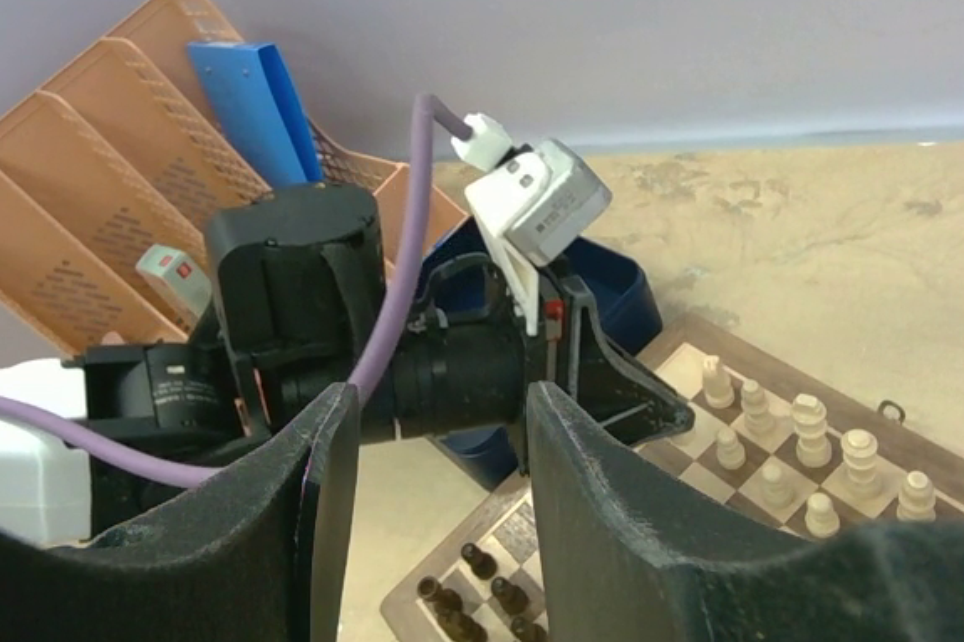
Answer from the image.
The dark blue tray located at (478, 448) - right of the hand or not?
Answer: yes
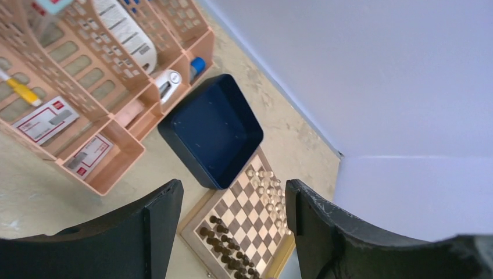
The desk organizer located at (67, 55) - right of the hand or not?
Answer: no
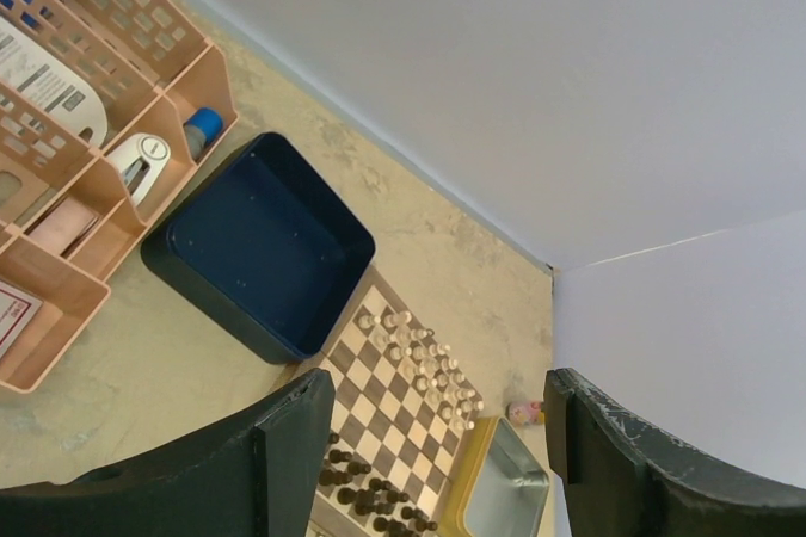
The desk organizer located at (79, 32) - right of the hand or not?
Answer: no
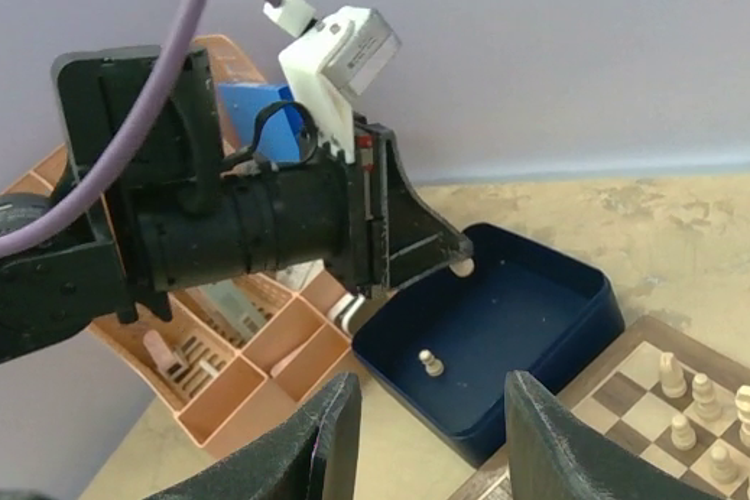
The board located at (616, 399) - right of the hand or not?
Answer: yes
